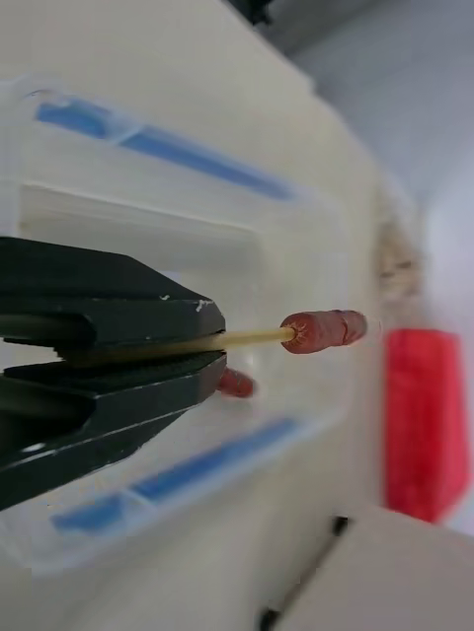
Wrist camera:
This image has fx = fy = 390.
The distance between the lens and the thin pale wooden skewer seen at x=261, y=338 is 107 millimeters.
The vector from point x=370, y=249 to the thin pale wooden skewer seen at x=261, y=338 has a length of 410 millimeters.
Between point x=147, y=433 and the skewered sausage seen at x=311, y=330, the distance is 72 millimeters.
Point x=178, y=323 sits 71 millimeters from the camera.
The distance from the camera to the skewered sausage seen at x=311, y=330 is 124 millimeters.
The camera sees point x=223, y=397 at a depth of 259 millimeters.
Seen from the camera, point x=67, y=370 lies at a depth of 65 millimeters.
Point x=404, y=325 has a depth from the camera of 564 millimeters.
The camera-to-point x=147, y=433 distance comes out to 66 millimeters.
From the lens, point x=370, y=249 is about 475 millimeters away.
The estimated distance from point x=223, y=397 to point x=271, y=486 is 96 millimeters.
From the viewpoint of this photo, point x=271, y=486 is 301 millimeters away.
